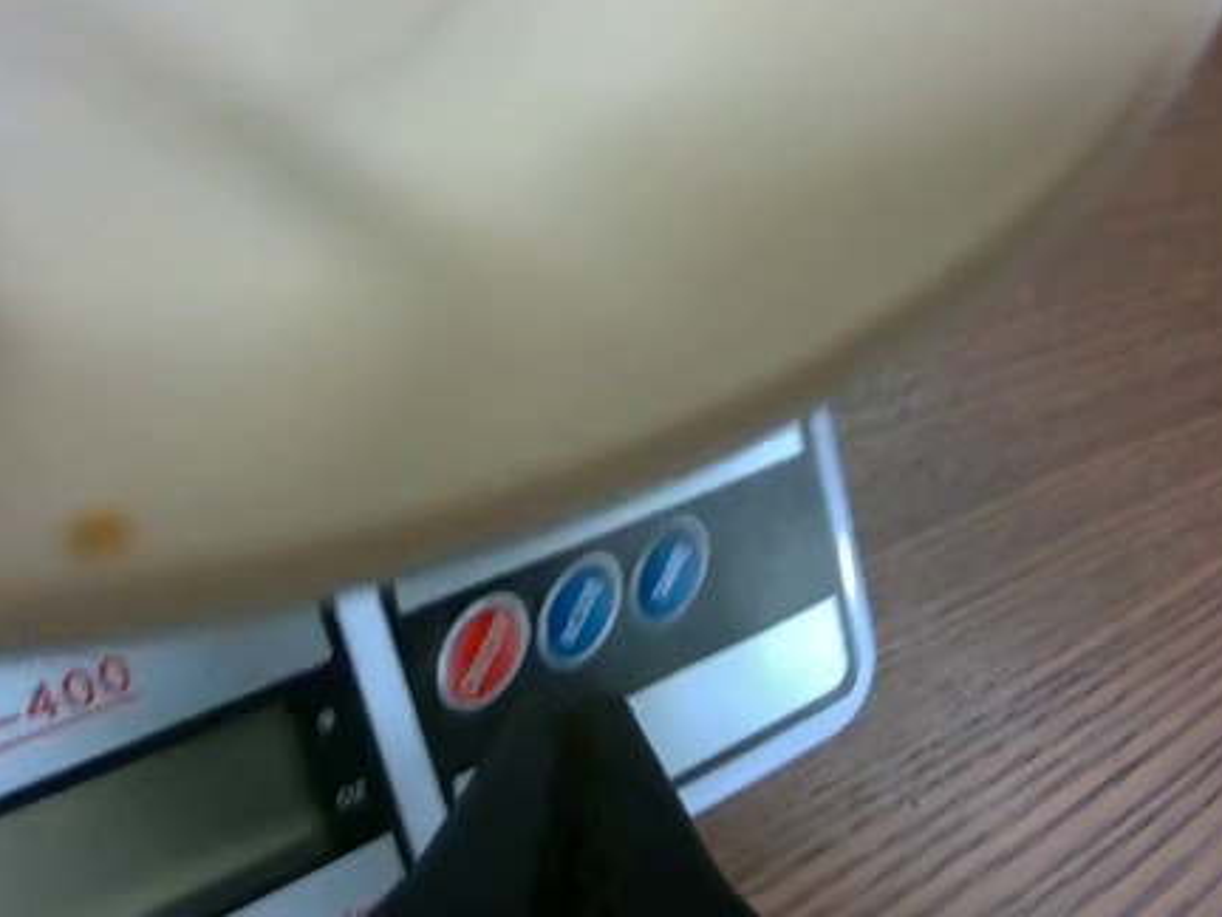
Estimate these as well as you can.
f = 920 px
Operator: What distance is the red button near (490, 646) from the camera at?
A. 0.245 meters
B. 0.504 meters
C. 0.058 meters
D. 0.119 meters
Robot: D
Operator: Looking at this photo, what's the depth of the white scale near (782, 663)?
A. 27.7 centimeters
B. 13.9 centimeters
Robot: B
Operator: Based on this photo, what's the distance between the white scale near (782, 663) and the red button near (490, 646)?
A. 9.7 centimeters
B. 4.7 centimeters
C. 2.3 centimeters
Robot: B
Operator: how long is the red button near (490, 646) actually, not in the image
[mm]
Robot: 16 millimeters
